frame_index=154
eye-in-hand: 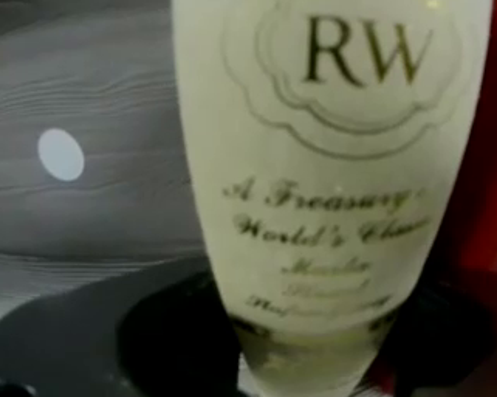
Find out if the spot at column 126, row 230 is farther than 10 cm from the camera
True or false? true
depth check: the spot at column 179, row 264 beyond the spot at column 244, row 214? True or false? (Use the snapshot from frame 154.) true
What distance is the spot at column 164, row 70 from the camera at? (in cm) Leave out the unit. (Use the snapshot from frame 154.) 15.8
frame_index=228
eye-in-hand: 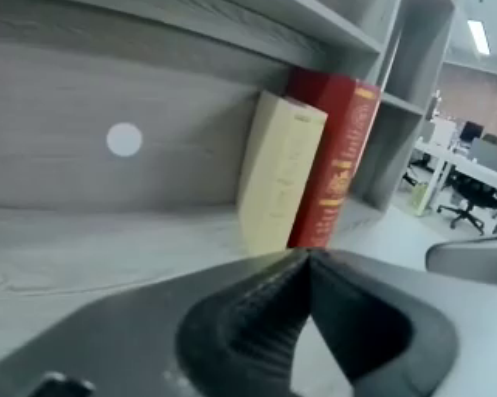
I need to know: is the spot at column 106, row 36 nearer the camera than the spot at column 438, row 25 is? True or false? true
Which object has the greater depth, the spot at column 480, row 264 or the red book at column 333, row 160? red book at column 333, row 160
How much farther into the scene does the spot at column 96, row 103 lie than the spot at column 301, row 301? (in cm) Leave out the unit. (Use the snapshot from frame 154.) 11.0
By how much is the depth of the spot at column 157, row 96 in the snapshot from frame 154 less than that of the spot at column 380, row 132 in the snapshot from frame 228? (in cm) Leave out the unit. 34.0
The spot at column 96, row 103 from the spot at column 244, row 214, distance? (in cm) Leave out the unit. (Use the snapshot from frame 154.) 18.4
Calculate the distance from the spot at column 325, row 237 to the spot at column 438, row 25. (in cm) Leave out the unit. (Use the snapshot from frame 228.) 53.2
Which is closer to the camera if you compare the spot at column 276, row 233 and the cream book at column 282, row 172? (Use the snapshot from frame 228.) cream book at column 282, row 172
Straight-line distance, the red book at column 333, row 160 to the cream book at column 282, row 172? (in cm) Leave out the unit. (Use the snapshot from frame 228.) 6.9
